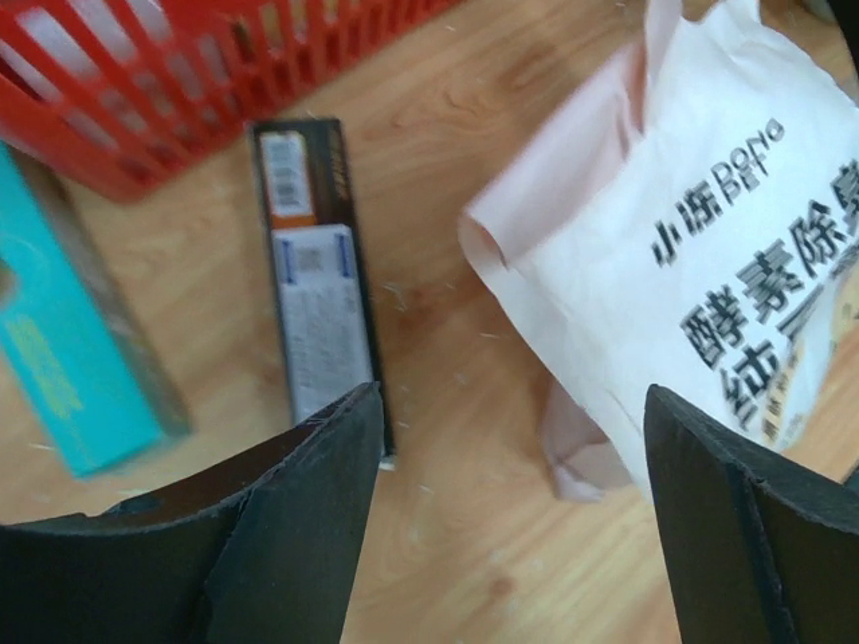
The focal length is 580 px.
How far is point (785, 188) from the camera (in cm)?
19.8
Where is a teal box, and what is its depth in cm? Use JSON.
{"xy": [102, 396], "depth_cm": 25.7}
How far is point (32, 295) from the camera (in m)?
0.255
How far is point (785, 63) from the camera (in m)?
0.205
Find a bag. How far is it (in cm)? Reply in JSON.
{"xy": [686, 235], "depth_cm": 18.2}
